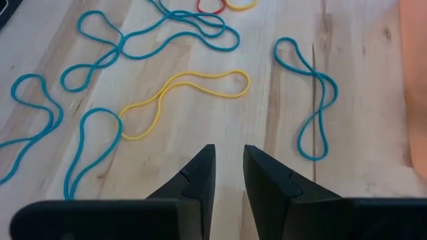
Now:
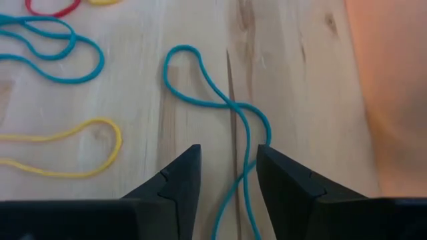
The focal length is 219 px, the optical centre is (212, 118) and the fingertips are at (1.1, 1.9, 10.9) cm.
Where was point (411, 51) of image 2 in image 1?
out of view
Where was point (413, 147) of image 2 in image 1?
out of view
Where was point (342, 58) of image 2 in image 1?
[392, 57]
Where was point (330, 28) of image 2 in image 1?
[386, 36]
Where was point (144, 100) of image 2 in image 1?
[262, 65]
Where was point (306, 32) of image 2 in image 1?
[368, 38]
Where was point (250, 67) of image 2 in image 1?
[327, 54]
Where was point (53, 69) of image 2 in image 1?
[211, 42]
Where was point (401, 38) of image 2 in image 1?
out of view
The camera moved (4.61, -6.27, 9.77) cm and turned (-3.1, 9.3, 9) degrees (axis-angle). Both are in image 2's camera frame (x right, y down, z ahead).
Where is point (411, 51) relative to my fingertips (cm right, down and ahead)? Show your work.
Same point in image 1: out of view, so can't triangulate
Depth by eye ≈ 12.3 cm
Right of the camera ≈ 11.4 cm
Down from the camera ≈ -3.8 cm
From the fingertips = (right, down, depth) − fingertips = (11.4, -3.8, 12.3) − (1.1, 1.9, 10.9) = (10.3, -5.7, 1.4) cm
Between the fingers? no
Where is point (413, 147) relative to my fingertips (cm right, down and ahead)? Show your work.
Same point in image 1: out of view, so can't triangulate
Depth by eye ≈ 12.1 cm
Right of the camera ≈ 11.3 cm
Down from the camera ≈ 1.6 cm
From the fingertips = (right, down, depth) − fingertips = (11.3, 1.6, 12.1) − (1.1, 1.9, 10.9) = (10.2, -0.3, 1.2) cm
Between the fingers? no
